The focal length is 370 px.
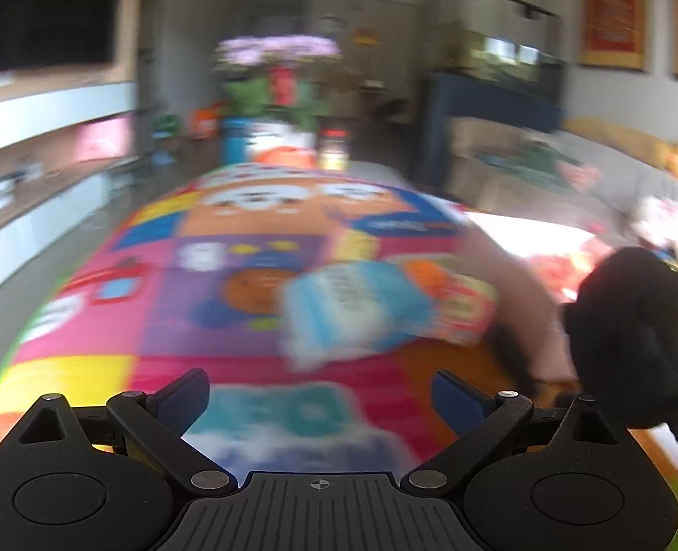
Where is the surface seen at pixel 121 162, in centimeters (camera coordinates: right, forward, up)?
(-134.1, 192.5, 71.6)

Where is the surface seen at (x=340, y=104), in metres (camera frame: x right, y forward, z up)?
(0.038, 3.564, 1.784)

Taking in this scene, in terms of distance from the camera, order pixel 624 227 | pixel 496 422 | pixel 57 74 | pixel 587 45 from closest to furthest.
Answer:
pixel 496 422, pixel 624 227, pixel 57 74, pixel 587 45

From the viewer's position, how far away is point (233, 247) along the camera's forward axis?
0.39 m

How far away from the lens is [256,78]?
3.661 ft

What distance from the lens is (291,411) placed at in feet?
0.71

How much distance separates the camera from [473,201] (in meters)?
1.73

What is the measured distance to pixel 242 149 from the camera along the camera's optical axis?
79.4 cm

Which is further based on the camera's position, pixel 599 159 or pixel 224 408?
pixel 599 159

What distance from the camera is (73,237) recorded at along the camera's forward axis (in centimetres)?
147.8

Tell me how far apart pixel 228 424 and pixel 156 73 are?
2.89 meters

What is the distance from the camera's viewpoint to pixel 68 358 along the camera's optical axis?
0.709ft

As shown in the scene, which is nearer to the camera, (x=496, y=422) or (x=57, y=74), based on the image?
(x=496, y=422)

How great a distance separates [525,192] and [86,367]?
1.47 meters

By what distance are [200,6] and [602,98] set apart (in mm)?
3703

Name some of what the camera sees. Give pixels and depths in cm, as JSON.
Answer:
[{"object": "flower pot", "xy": [277, 136], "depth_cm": 111.5}, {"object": "blue-and-white packet", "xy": [357, 308], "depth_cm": 25.1}, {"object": "white TV cabinet", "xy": [21, 155], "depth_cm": 132.3}, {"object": "colourful play mat", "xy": [169, 274], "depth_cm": 33.6}, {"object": "pink box", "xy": [515, 274], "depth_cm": 29.0}]

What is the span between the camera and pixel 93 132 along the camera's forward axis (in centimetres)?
180.2

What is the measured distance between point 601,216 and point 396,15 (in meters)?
4.72
